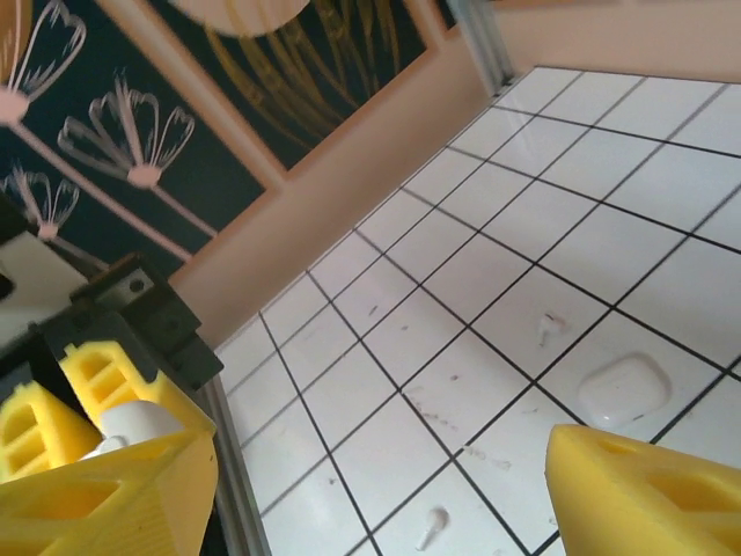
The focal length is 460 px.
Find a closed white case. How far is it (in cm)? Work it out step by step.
Position in the image: (625, 388)
Edges: (585, 411), (662, 370)
Apparent size = √((662 - 585)² + (411 - 370)²) = 87 px
True size ≈ 6.8 cm
Distance from the camera = focal length × true size / apparent size = 460 × 6.8 / 87 = 36.0 cm
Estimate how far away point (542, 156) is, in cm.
59.6
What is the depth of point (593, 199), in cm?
50.6
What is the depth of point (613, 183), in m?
0.504
